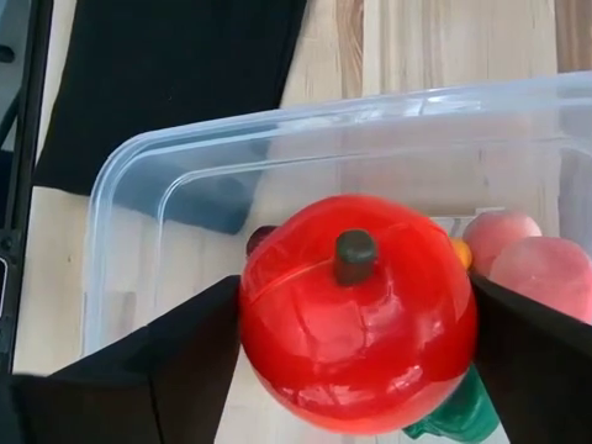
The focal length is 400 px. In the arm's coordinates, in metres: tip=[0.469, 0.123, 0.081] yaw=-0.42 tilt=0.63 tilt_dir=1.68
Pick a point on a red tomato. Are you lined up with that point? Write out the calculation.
Red tomato: pixel (353, 326)
Going straight down, the gripper lands at: (355, 291)
Error right in the image ≈ 0.007 m
Error up in the image ≈ -0.007 m
Image right, in the arm's axes = (cos(yaw), sin(yaw)) = (cos(-0.42), sin(-0.42)) = (0.913, -0.408)
Image up, in the arm's axes = (-sin(yaw), cos(yaw)) = (0.408, 0.913)
Move = error right × image right + error up × image up = 0.007 × (0.913, -0.408) + (-0.007) × (0.408, 0.913) = (0.004, -0.009) m
New position = tip + move = (0.469, 0.123) + (0.004, -0.009) = (0.473, 0.114) m
Distance to move = √(0.004² + (-0.009)²) = 0.010 m
Lined up (within 0.02 m)? 0.010 < 0.02, so yes
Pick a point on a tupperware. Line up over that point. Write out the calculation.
Tupperware: pixel (163, 185)
Going straight down, the gripper lands at: (355, 291)
Error right in the image ≈ -0.079 m
Error up in the image ≈ 0.040 m
Image right, in the arm's axes = (cos(yaw), sin(yaw)) = (cos(-0.42), sin(-0.42)) = (0.913, -0.408)
Image up, in the arm's axes = (-sin(yaw), cos(yaw)) = (0.408, 0.913)
Move = error right × image right + error up × image up = -0.079 × (0.913, -0.408) + 0.040 × (0.408, 0.913) = (-0.056, 0.069) m
New position = tip + move = (0.469, 0.123) + (-0.056, 0.069) = (0.413, 0.192) m
Distance to move = √((-0.056)² + 0.069²) = 0.089 m
Already lined up (within 0.02 m)? 0.089 ≥ 0.02, so no
